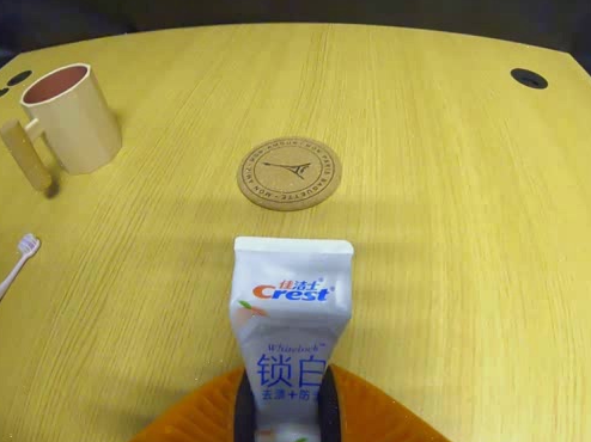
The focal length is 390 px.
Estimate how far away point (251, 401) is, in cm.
11.2
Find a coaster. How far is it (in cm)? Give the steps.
Pixel: (290, 175)
Edges: (238, 174), (339, 174)
Size in pixels = 339 − 238 = 101 px
Actual size ≈ 9.2 cm
Distance from the camera = focal length × actual size ÷ size in pixels = 390 × 9.2 ÷ 101 = 35.5 cm
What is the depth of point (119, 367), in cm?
23.7
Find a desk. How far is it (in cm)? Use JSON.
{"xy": [522, 266], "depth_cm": 25.9}
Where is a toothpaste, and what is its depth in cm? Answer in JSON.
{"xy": [291, 302], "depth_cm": 11.8}
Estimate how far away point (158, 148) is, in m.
0.392
